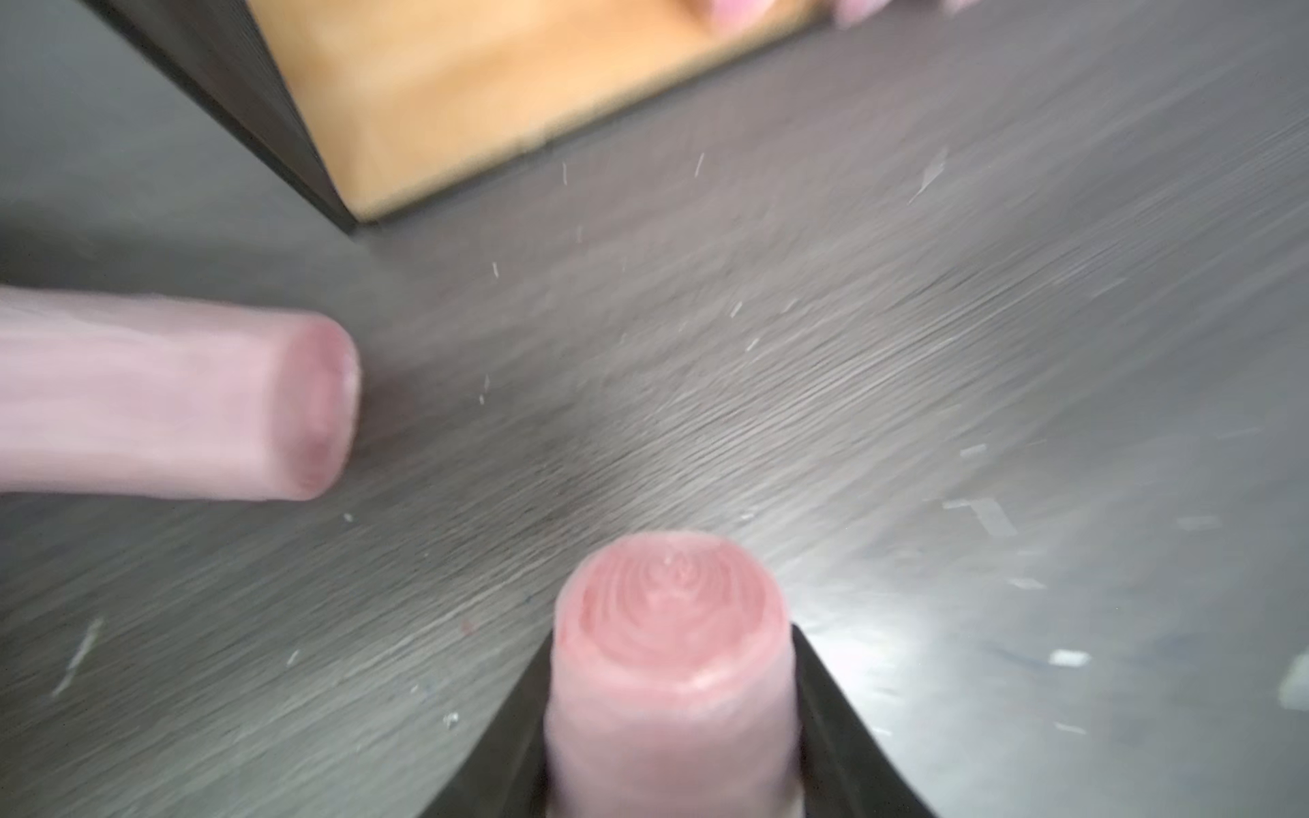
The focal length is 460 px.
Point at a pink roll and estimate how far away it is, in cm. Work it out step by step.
Position in the image: (161, 396)
Opposite edges: (173, 497), (181, 300)
Size in pixels = sqrt((181 - 173)^2 + (497 - 300)^2) = 197 px
Real size: about 5.0 cm
Depth = focal length * real size / size in pixels = 460 * 5.0 / 197 = 11.7 cm
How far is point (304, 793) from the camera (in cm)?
13.9
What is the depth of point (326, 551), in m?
0.148
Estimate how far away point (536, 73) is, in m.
0.166
